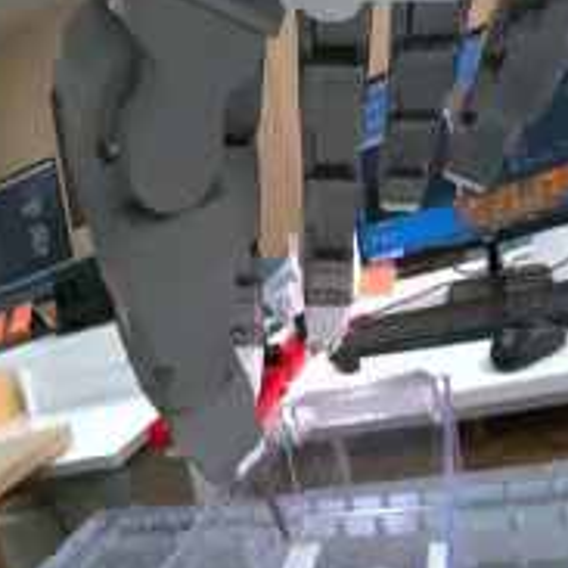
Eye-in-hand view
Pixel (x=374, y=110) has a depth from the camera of 938 mm.
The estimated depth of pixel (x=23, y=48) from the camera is 3289 mm.
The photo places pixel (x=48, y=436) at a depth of 826 mm.
